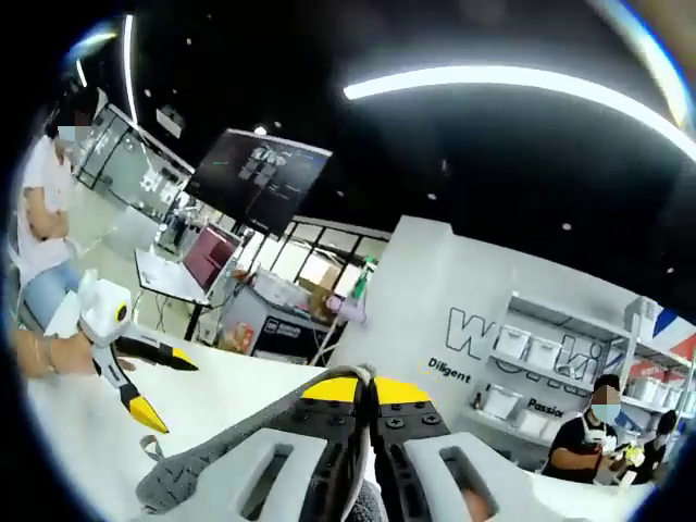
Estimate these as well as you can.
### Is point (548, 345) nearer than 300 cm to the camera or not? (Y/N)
Y

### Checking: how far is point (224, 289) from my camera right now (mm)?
2714 mm

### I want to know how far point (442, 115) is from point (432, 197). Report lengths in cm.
108.4 cm

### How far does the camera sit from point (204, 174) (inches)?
28.7 in

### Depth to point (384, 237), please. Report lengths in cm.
416.3 cm

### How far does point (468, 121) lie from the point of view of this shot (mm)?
1472 mm

